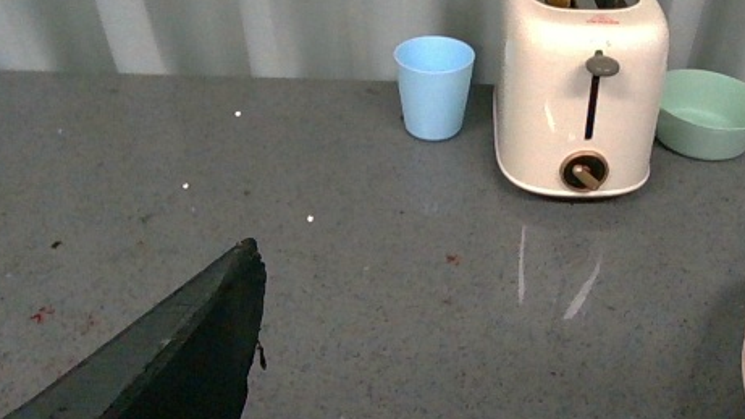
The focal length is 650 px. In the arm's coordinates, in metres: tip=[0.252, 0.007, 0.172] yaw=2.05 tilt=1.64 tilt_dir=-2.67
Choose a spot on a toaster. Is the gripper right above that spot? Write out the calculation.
Toaster: at (579, 86)
Going straight down, the gripper lands: below the picture
Error right in the picture ≈ 0.080 m
Error up in the picture ≈ 0.370 m
Picture right, in the arm's axes = (cos(yaw), sin(yaw)) = (cos(2.05), sin(2.05)) = (-0.461, 0.887)
Picture up, in the arm's axes = (-sin(yaw), cos(yaw)) = (-0.887, -0.461)
Move = error right × picture right + error up × picture up = 0.080 × (-0.461, 0.887) + 0.370 × (-0.887, -0.461) = (-0.365, -0.100) m
Goal = tip + move = (0.252, 0.007) + (-0.365, -0.100) = (-0.113, -0.093) m
Length of the move = √((-0.365)² + (-0.100)²) = 0.378 m
Lined up (within 0.02 m)? 0.378 ≥ 0.02, so no
